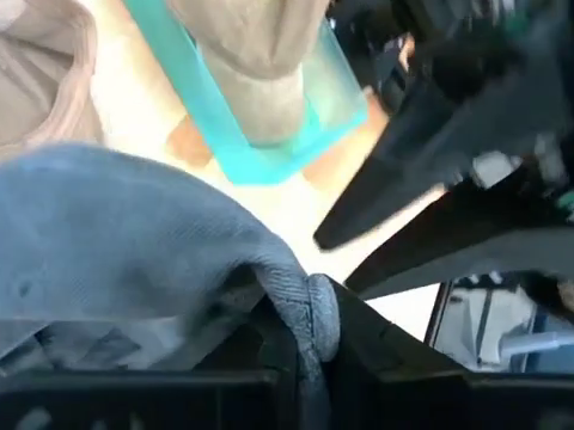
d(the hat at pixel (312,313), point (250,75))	32.3 cm
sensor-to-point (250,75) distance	36.3 cm
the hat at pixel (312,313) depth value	8.0 cm
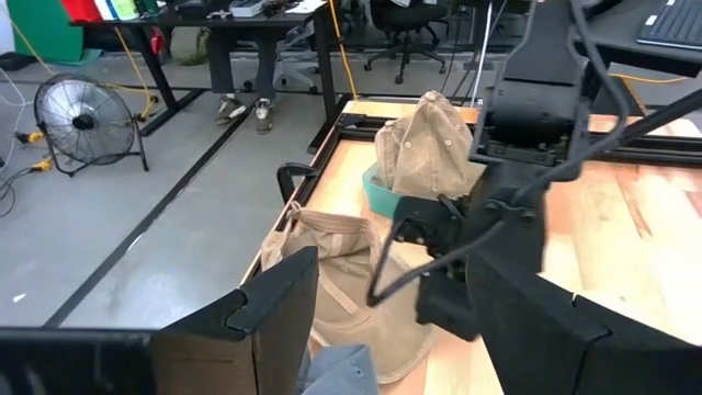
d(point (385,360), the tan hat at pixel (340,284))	12.7 cm
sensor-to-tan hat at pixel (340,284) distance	50.4 cm
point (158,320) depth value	146.7 cm
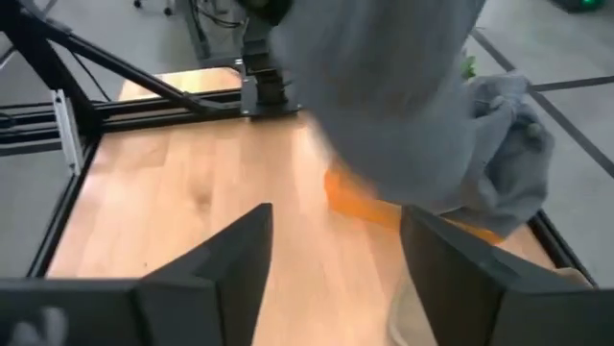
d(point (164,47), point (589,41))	328.6 cm
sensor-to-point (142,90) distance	72.9 cm
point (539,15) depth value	266.2 cm
